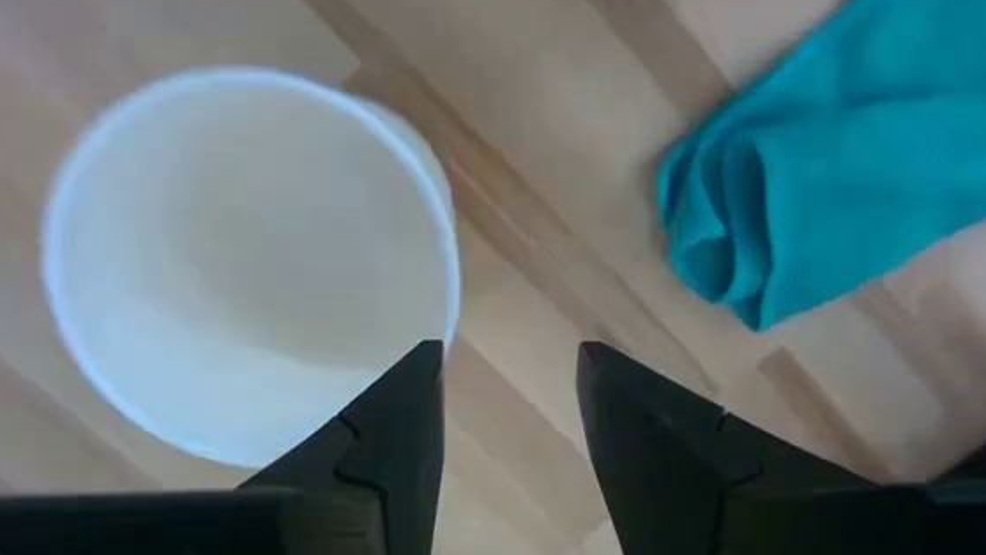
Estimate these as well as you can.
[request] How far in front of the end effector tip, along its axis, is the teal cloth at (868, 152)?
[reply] roughly 9.3 cm
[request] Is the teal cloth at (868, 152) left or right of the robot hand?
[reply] right
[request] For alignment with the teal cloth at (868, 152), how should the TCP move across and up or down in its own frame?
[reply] right by 11.9 cm, up by 2.6 cm
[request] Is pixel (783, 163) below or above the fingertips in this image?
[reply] above
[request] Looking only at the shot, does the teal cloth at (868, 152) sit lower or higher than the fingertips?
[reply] higher
